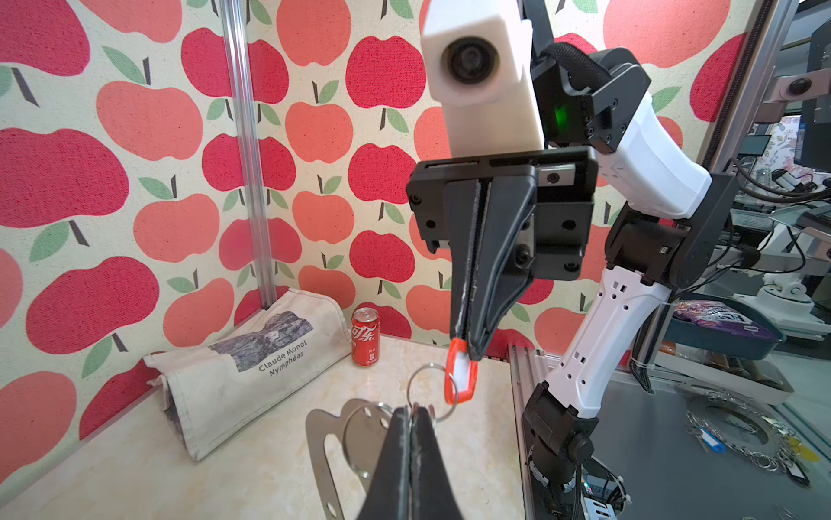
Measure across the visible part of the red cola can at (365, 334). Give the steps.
True size: about 12.6 cm
Edge pixels: (364, 366), (366, 307)
Apparent size = sqrt((366 - 364)^2 + (366 - 307)^2) = 59 px
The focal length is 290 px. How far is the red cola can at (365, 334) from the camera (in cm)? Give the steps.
Depth = focal length * true size / apparent size = 290 * 12.6 / 59 = 61.9 cm
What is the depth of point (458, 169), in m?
0.165
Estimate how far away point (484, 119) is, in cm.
15.0
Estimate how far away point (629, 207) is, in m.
0.377
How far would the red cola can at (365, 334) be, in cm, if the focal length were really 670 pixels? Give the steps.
Depth = focal length * true size / apparent size = 670 * 12.6 / 59 = 143.1 cm
